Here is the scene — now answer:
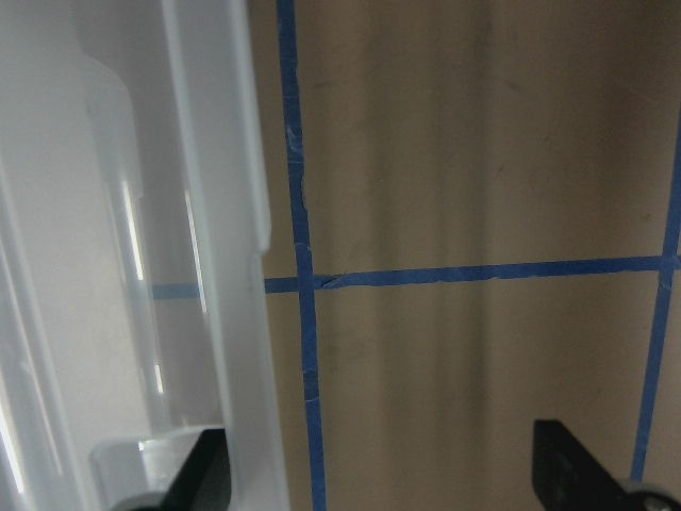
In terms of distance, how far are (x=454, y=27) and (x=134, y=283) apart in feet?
0.791

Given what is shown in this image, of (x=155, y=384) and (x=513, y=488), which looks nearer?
(x=155, y=384)

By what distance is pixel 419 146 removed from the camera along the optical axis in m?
0.295

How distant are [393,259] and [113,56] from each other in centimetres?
19.7

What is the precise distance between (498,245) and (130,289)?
0.231m

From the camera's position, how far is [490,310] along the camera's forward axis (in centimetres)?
32.6

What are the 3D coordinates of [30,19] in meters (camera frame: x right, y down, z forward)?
(-0.167, -0.126, 0.262)

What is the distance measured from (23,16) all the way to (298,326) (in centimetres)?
23.2

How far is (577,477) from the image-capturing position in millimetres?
118

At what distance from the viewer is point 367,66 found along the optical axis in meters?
0.281

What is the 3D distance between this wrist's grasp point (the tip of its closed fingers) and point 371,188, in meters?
0.171

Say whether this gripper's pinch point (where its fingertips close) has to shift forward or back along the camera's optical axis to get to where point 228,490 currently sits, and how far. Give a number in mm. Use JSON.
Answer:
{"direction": "back", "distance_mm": 19}

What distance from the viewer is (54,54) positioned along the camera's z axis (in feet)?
0.875

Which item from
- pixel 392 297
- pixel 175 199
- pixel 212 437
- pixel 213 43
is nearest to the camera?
pixel 212 437

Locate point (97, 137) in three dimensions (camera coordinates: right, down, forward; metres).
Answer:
(-0.139, -0.067, 0.279)

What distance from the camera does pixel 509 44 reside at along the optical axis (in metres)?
0.282

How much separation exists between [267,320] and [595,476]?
0.233m

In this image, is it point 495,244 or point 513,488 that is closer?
point 495,244

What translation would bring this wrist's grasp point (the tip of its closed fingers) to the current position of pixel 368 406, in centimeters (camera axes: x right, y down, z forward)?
(0.6, 4.6, 18.1)

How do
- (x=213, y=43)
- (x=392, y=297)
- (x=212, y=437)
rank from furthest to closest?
(x=392, y=297), (x=213, y=43), (x=212, y=437)

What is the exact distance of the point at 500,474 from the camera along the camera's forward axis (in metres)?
0.361

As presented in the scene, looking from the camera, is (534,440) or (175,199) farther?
(175,199)

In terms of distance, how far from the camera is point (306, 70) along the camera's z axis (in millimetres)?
280

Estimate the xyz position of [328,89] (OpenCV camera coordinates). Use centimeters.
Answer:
(-0.8, -9.5, 28.4)

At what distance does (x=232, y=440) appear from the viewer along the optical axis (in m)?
0.228

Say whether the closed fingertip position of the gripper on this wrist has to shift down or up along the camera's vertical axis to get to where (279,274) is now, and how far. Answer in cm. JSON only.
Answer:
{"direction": "up", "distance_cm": 4.6}

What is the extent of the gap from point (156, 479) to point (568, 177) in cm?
33.3
